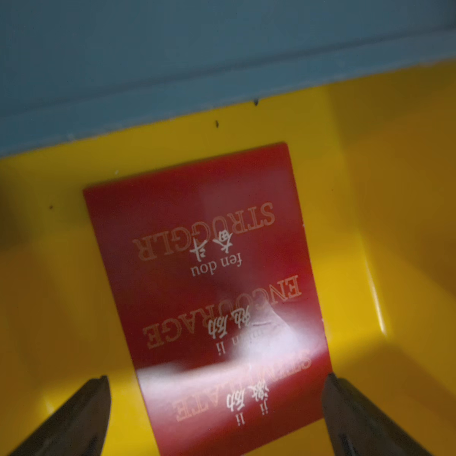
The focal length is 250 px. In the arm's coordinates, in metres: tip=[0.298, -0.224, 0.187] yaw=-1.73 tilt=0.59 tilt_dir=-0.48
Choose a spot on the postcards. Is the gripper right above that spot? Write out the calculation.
Postcards: at (203, 256)
Going straight down, the gripper lands at: (195, 355)
Error right in the image ≈ 0.003 m
Error up in the image ≈ 0.045 m
Image right, in the arm's axes = (cos(yaw), sin(yaw)) = (cos(-1.73), sin(-1.73)) = (-0.159, -0.987)
Image up, in the arm's axes = (-sin(yaw), cos(yaw)) = (0.987, -0.159)
Move = error right * image right + error up * image up = 0.003 * (-0.159, -0.987) + 0.045 * (0.987, -0.159) = (0.044, -0.010) m
Target = tip + move = (0.298, -0.224) + (0.044, -0.010) = (0.342, -0.234) m
Length of the move = sqrt(0.044^2 + (-0.010)^2) = 0.045 m
Lined up (within 0.02 m)? 0.045 >= 0.02, so no
